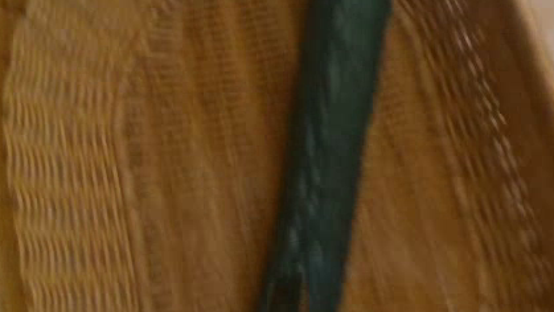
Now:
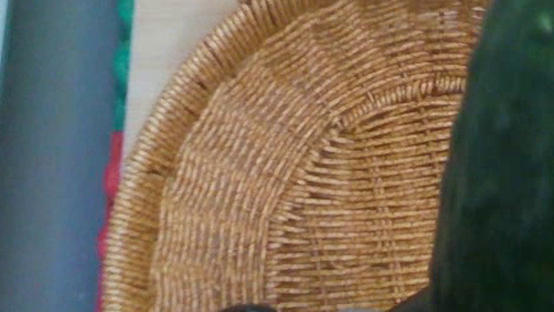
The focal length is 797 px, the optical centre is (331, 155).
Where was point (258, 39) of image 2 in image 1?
out of view
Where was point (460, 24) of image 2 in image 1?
out of view
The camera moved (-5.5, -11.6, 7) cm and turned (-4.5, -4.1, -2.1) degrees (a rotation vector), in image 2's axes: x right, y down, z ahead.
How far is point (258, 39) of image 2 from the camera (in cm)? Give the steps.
In image 1: out of view, so can't triangulate
Depth by eye ~ 33.3 cm
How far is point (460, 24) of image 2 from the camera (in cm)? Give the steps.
In image 1: out of view, so can't triangulate
Depth by eye ~ 35.7 cm
